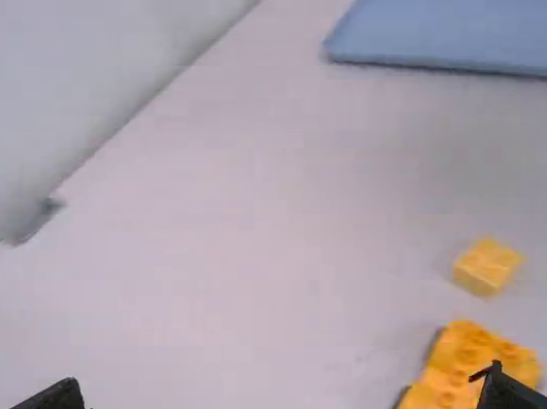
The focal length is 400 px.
**Looking at the picture, what's the actual width of the block at (484, 268)? Give it in centimeters. Leave out the unit.**
3.3

**What depth would a depth sensor at the camera report for the block at (484, 268)? Give it in centimeters. Leave out the unit.**
28.1

